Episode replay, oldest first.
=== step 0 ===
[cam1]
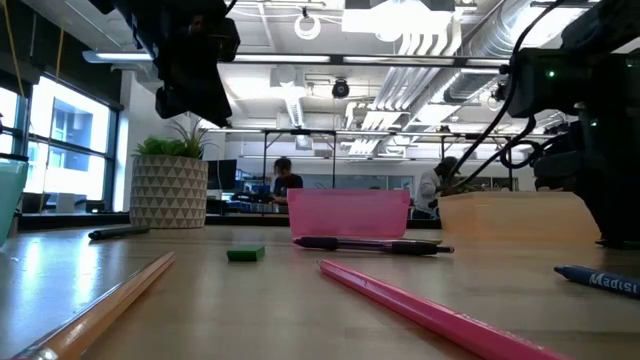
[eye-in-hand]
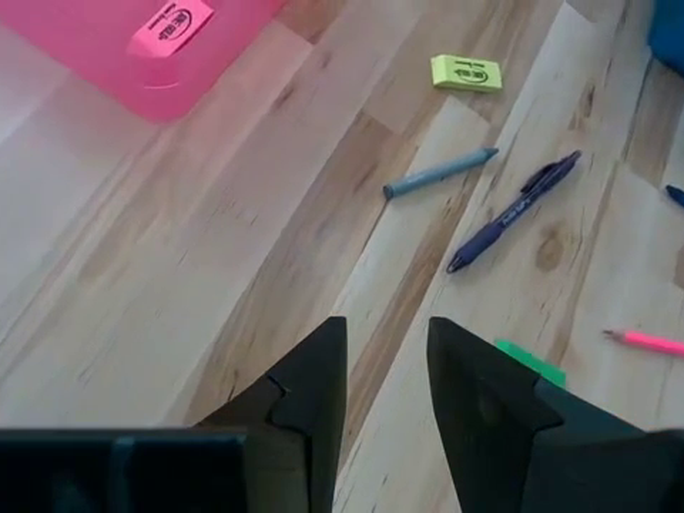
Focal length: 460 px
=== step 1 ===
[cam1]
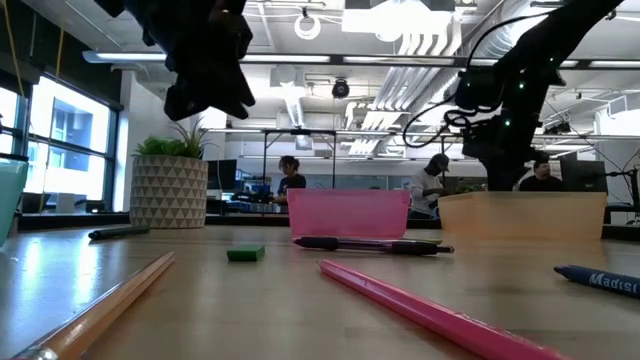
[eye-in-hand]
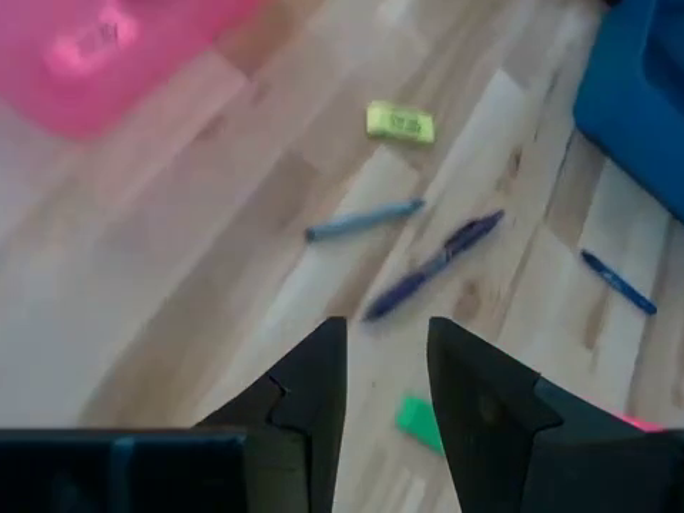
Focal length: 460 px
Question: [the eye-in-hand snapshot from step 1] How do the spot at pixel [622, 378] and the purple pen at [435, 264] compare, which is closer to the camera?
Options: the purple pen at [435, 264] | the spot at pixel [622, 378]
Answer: the purple pen at [435, 264]

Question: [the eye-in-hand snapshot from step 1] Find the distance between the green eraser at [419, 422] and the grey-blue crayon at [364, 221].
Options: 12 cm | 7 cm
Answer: 12 cm

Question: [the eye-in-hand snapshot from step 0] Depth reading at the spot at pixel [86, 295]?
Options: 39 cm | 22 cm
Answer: 22 cm

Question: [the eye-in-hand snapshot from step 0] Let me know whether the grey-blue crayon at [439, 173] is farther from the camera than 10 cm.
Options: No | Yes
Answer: Yes

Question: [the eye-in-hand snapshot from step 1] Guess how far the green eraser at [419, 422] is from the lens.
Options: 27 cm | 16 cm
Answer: 27 cm

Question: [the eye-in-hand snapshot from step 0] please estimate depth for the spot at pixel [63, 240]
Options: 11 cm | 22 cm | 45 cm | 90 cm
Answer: 22 cm

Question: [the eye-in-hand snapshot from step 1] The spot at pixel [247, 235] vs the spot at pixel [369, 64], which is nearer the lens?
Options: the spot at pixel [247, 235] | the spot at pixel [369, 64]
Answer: the spot at pixel [247, 235]

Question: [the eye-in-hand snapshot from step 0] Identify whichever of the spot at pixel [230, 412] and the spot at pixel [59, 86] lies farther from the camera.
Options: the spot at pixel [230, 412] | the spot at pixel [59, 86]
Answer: the spot at pixel [59, 86]

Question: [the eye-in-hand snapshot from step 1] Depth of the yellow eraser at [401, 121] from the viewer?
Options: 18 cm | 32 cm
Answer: 32 cm

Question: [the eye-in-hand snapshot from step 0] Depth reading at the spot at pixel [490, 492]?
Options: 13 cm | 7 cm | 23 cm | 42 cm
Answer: 7 cm

